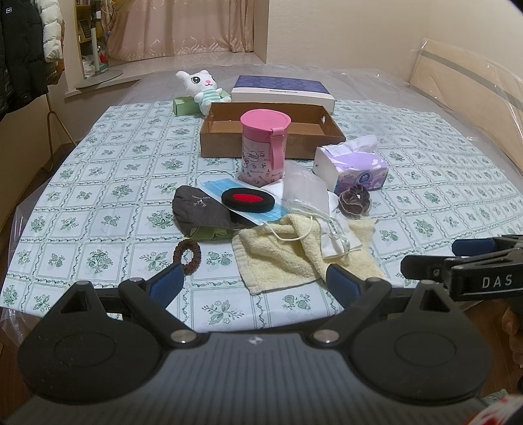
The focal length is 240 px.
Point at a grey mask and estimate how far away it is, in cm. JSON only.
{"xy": [199, 209], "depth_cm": 38.2}
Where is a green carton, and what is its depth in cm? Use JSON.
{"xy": [184, 106], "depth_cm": 72.8}
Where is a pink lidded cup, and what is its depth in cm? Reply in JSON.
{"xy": [264, 147], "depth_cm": 42.0}
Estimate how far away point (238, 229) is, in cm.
36.8
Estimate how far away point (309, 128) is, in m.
0.683
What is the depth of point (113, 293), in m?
0.082
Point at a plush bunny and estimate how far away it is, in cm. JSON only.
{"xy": [203, 87], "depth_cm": 68.2}
